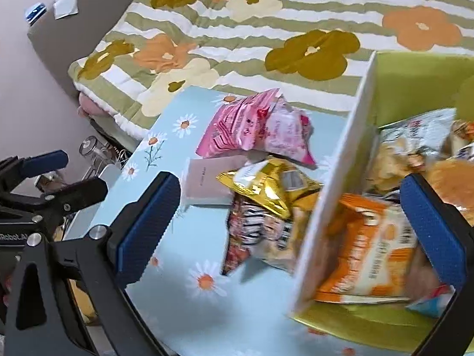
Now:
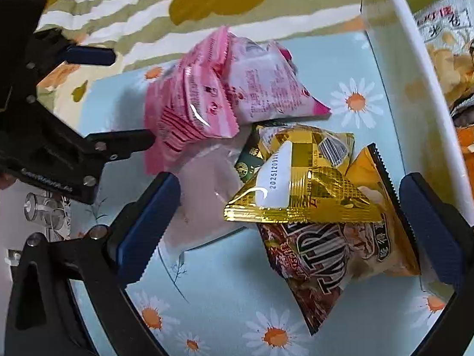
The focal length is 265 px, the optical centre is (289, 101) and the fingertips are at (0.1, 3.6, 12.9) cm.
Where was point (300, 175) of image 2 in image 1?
[260, 176]
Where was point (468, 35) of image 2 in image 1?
[417, 144]
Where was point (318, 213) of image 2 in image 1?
[257, 197]
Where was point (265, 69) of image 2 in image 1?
[285, 123]
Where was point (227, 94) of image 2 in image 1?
[262, 130]
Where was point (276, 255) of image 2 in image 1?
[232, 219]
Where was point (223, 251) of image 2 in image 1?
[213, 213]
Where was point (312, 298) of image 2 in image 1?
[234, 251]
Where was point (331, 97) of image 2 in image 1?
[323, 158]
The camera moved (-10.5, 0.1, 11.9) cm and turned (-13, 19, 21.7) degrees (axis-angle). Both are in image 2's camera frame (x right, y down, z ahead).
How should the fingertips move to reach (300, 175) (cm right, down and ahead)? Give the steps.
In image 1: (260, 176)
Lens distortion: small
With the camera's turn undone = (260, 176) rotated by (13, -19, -21.7) degrees = (190, 141)
Disparity in x = 190 - 300 = -110 px
Pixels from centre = 190 - 289 = -99 px
Depth = (focal length * move right - pixels from centre * move ahead) / disparity = (265 * (-10.5) - (-99) * 11.9) / (-110) = (-2782.5 - (-1178.1)) / (-110) = -1604.4 / (-110) = 14.6 cm
Right of the camera ~ 0.7 cm
Down from the camera ~ 4.2 cm
Offset = (right, down, depth) - fingertips = (0.7, 4.2, 14.6) - (0.1, 3.6, 12.9) = (0.6, 0.6, 1.7) cm
Between the fingers? maybe
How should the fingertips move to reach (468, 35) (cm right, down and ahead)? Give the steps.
In image 1: (417, 144)
Lens distortion: too large to triangulate
Estimated depth ~ 17.9 cm
Right of the camera ~ 15.0 cm
Down from the camera ~ -5.5 cm
Offset = (right, down, depth) - fingertips = (15.0, -5.5, 17.9) - (0.1, 3.6, 12.9) = (14.9, -9.1, 5.0) cm
Between the fingers? no
